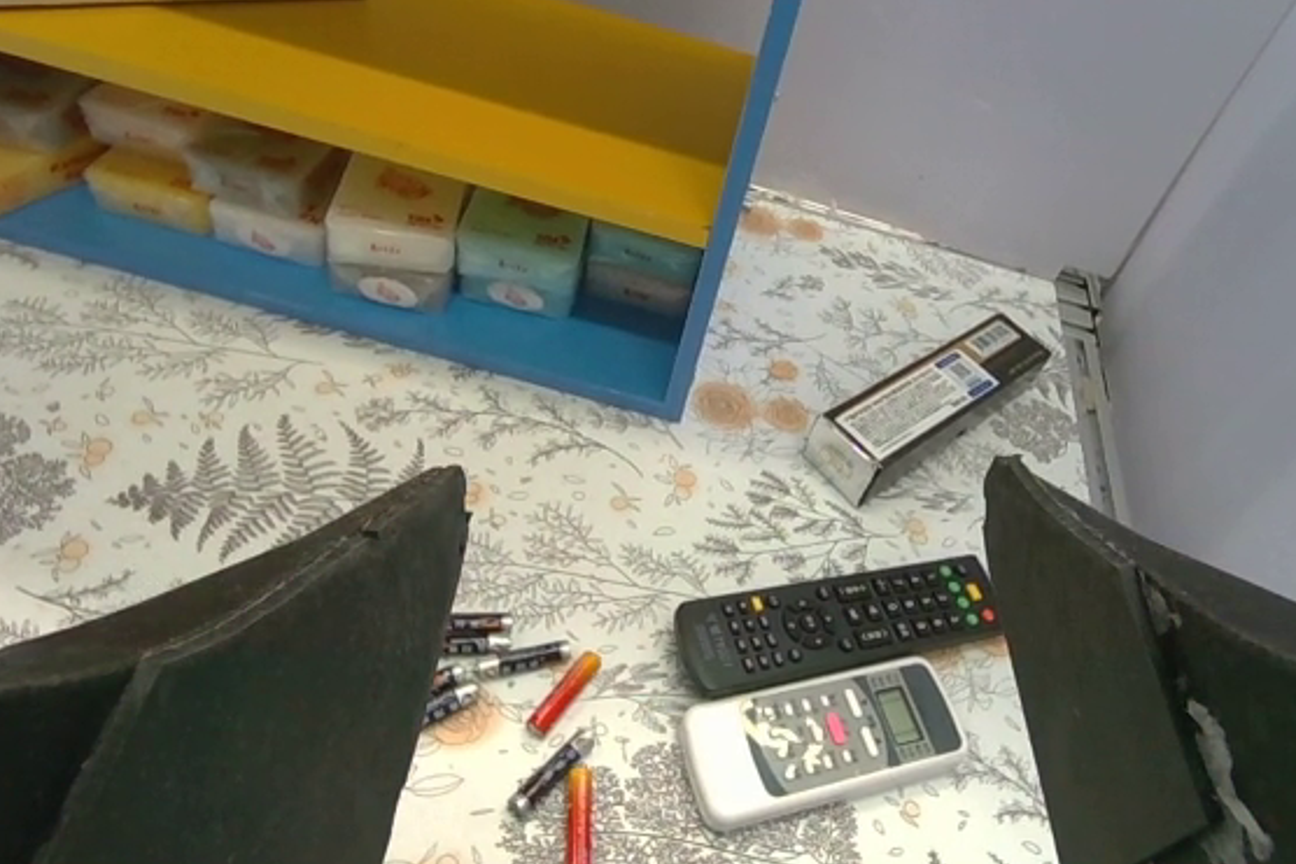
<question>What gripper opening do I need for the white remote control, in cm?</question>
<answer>5.3 centimetres</answer>
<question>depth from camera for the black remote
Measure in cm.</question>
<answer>44.1 centimetres</answer>
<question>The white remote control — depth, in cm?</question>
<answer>42.2 centimetres</answer>
